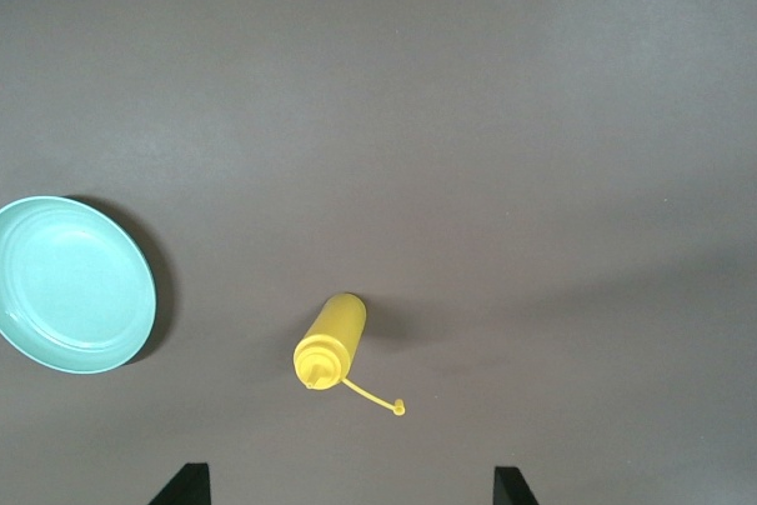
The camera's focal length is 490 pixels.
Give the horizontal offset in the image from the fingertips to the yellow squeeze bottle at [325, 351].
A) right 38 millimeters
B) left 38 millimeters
B) left 38 millimeters
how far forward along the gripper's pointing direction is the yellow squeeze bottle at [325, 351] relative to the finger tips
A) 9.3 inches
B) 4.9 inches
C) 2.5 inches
A) 9.3 inches
